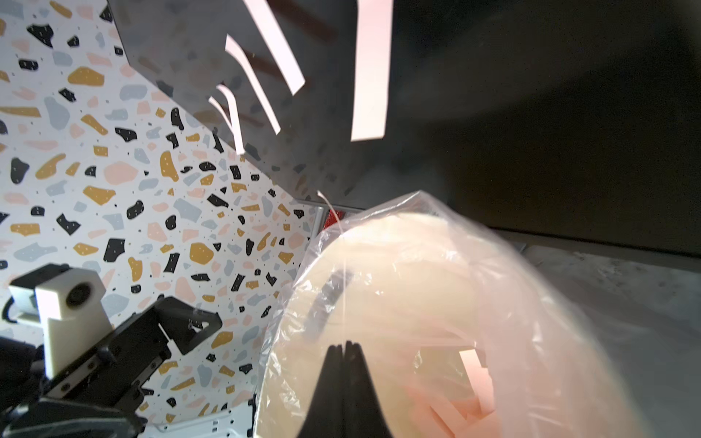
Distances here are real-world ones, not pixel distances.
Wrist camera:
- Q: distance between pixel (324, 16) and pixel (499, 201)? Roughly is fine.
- 16 cm
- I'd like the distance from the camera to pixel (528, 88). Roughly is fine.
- 11 cm
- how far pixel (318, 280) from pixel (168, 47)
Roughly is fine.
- 28 cm
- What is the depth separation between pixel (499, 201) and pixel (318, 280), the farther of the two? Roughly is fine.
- 6 cm
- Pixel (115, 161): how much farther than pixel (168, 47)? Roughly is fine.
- 34 cm
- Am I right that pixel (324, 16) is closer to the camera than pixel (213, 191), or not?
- yes
